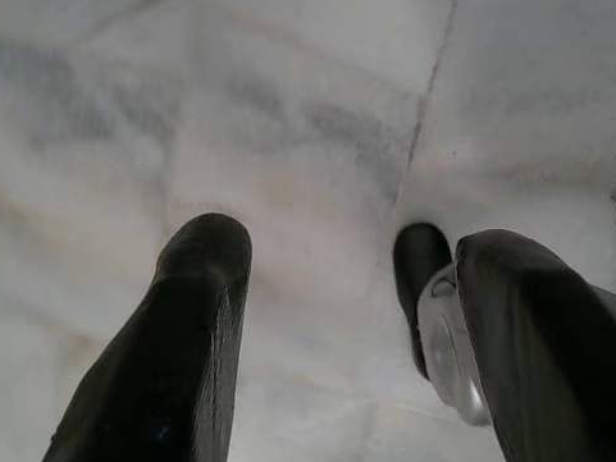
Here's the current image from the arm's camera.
1. distance camera the marble floor at (290, 83)
Reply in plain English.
About 616 millimeters from the camera.
2. Find the depth of pixel (365, 27). Reply in plain English.
Estimated at 597 millimeters.
3. I'd like the distance from the camera to pixel (163, 179). Reply in plain English.
It's about 653 millimeters away.
4. I want to know how far pixel (263, 133) is from the camera. Reply in plain English.
The camera is 629 millimeters from pixel (263, 133).
5. Quick one: depth of pixel (156, 174)? Reply in plain English.
Looks like 653 millimeters.
6. Distance of pixel (364, 241) from the lens? Reply in plain English.
Approximately 636 millimeters.
7. distance camera pixel (512, 23)
Reply in plain English.
Maybe 581 millimeters.
